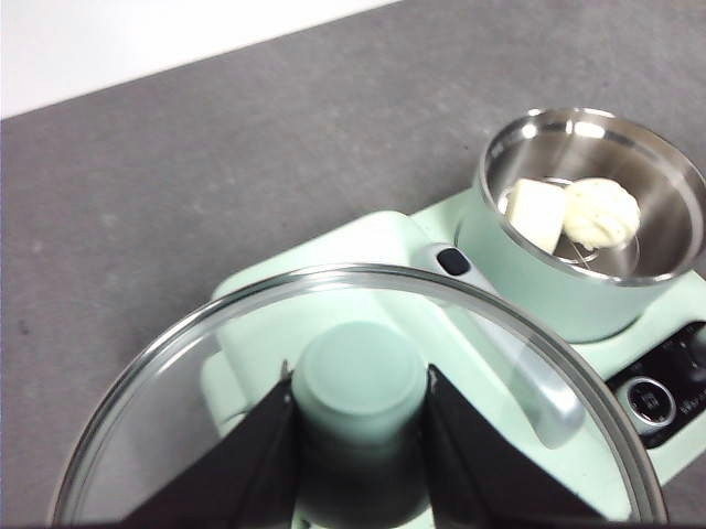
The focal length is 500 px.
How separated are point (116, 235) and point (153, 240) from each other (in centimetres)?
3.6

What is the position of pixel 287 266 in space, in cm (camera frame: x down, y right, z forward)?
(0.1, -5.2, 35.0)

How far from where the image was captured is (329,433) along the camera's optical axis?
10.2 cm

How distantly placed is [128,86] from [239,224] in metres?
0.254

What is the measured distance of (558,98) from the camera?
2.012 ft

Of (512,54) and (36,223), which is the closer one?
(36,223)

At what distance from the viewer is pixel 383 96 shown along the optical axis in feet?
1.969

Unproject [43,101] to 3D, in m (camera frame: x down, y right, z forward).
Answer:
(-0.183, -0.356, 0.563)

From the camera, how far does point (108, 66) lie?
572 millimetres

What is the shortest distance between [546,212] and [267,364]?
243 mm

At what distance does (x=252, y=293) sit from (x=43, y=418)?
29.6 cm

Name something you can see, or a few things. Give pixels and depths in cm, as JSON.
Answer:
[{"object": "green knob", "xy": [359, 380], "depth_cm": 10.6}]

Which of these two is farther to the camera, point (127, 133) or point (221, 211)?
point (127, 133)

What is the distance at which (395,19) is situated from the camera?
69.3cm

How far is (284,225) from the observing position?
1.591 ft

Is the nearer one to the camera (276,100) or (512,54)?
(276,100)

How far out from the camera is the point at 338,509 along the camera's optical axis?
0.354 ft

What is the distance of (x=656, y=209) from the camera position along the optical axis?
378 millimetres
